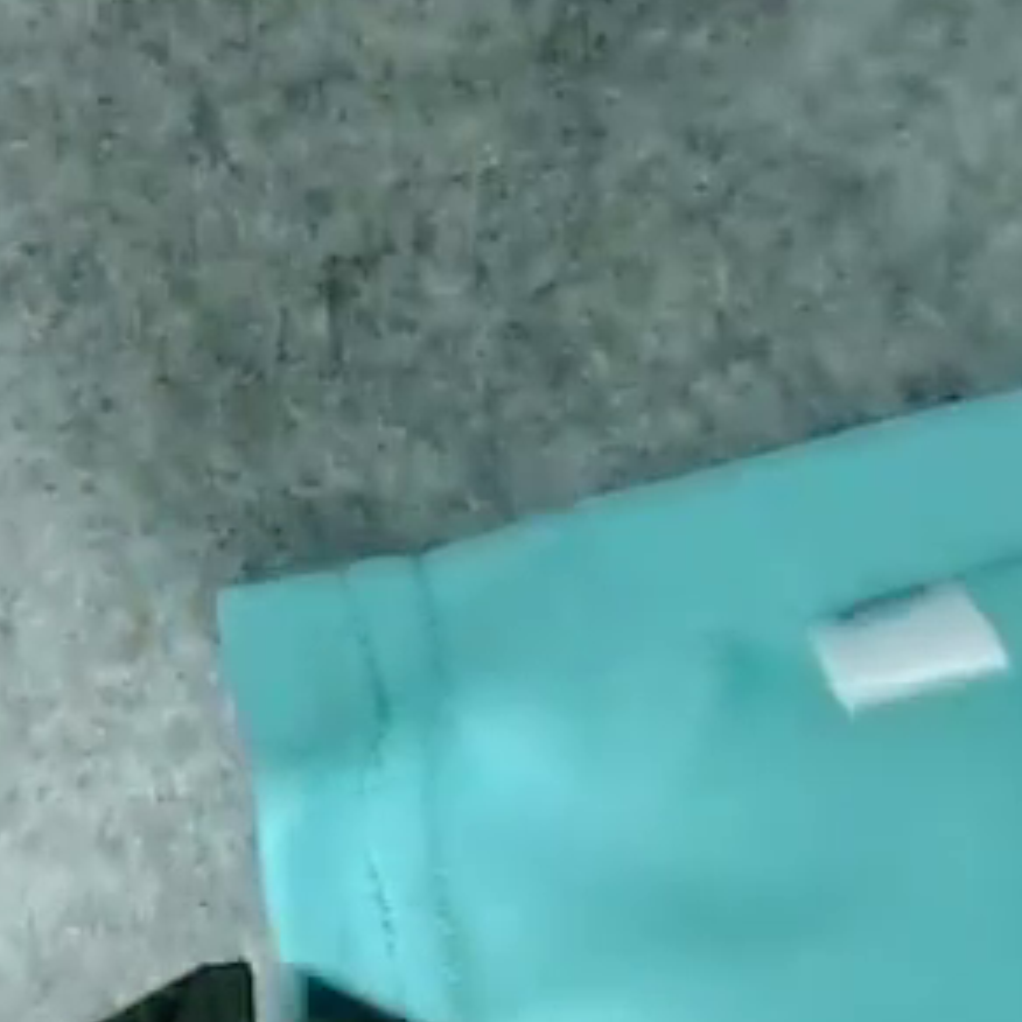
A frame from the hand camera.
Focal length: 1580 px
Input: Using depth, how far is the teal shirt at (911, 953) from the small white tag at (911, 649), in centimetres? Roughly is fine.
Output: Just about 3 cm.
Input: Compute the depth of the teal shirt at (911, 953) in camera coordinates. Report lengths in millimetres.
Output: That's 147 mm.
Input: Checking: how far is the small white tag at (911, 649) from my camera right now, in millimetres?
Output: Approximately 141 mm.
